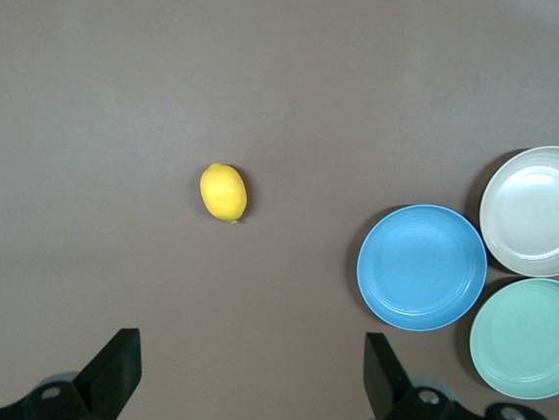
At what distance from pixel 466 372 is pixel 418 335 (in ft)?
0.33

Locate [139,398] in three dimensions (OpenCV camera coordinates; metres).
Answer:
(-0.237, 0.318, 0.638)

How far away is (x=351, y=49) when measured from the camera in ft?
1.86

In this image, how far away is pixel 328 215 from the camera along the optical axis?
1.959ft

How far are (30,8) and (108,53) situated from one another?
0.13 meters

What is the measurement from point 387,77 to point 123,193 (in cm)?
44.5

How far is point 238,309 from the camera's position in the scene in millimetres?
617

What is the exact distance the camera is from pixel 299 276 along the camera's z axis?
609 mm

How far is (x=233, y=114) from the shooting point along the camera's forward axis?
1.905ft

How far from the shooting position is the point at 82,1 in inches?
22.18

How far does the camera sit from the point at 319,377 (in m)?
0.63

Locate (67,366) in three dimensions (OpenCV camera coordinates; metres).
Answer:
(-0.356, 0.262, 0.633)

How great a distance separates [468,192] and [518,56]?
0.21 m

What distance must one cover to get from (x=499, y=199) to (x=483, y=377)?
277 mm

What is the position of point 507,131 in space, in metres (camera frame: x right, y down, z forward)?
(0.348, -0.120, 0.577)

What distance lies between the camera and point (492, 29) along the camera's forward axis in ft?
1.84

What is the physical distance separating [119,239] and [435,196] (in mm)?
504

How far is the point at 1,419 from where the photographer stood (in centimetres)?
9.9
